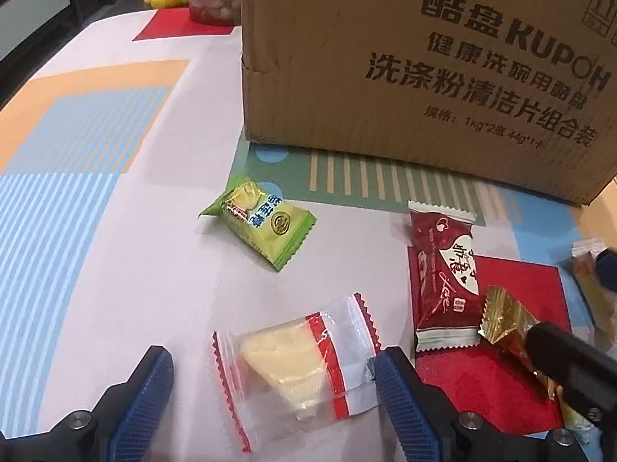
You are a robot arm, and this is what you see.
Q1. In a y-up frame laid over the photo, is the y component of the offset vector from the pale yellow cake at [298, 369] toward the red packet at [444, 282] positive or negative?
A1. positive

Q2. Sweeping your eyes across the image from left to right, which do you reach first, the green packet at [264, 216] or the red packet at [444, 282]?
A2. the green packet

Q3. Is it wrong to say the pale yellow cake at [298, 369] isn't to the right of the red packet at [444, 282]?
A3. no

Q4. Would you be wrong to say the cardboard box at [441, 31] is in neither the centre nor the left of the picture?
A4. no

